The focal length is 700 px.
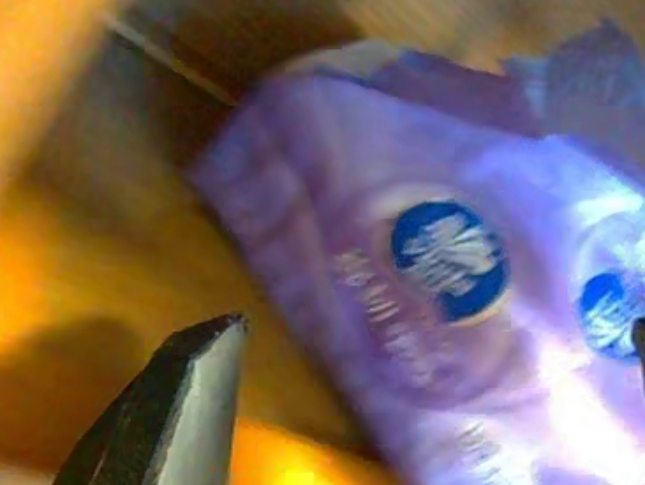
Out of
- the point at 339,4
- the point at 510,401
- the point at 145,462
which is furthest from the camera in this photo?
the point at 339,4

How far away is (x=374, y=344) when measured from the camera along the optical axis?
5.81 inches

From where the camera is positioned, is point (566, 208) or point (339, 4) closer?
point (566, 208)

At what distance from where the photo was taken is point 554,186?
0.464 feet

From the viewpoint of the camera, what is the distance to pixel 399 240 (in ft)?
0.47

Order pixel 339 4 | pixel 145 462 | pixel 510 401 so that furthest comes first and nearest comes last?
pixel 339 4 > pixel 510 401 > pixel 145 462

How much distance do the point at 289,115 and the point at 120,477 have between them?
10.0 centimetres

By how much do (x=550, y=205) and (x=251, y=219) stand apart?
0.220 feet

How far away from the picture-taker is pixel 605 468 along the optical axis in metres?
0.13

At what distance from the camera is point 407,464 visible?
0.14 m

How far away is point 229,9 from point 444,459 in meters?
0.13

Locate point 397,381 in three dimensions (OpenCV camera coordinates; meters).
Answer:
(0.016, 0.030, 0.145)

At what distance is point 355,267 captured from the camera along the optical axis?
5.85 inches

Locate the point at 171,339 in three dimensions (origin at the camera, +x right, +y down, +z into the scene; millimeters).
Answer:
(-20, 13, 97)

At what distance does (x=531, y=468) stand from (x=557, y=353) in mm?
24

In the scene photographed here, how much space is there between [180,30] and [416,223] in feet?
0.30

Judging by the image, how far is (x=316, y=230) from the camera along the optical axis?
0.15 meters

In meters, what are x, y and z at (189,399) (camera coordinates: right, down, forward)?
(-0.016, 0.019, 0.085)

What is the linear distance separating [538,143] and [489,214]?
0.070 feet

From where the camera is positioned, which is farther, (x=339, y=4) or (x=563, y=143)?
(x=339, y=4)

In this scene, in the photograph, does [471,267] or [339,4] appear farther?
[339,4]

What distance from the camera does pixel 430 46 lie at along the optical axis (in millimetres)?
220

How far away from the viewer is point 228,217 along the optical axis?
169 millimetres
